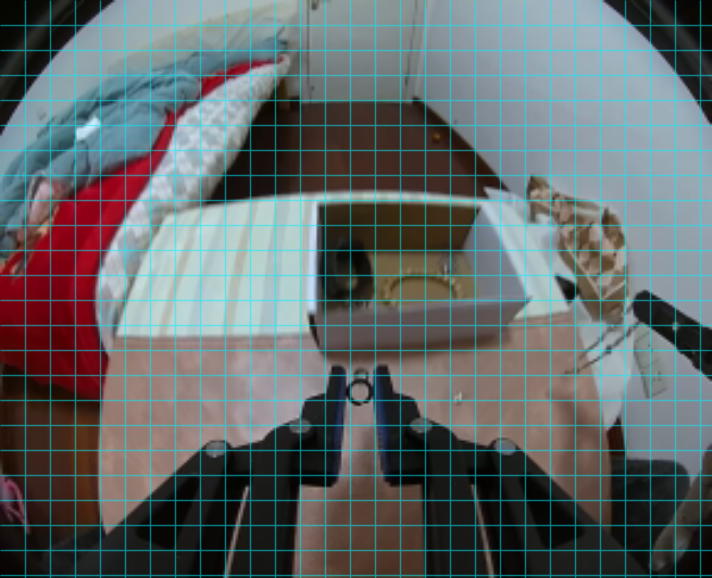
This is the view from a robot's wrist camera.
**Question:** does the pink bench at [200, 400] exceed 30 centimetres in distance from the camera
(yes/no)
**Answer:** No.

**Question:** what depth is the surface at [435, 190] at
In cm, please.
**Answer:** 112.6

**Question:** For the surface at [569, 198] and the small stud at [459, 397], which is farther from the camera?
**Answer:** surface at [569, 198]

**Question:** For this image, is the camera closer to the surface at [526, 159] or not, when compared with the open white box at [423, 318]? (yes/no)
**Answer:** No.

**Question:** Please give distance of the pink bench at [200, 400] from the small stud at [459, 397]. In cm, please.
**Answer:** 23.5

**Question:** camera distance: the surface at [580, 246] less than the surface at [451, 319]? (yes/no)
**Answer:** No.

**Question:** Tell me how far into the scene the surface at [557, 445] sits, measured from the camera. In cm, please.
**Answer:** 19.2

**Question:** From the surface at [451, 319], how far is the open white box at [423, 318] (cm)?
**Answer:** 2.6

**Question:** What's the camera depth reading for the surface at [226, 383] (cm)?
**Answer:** 21.8

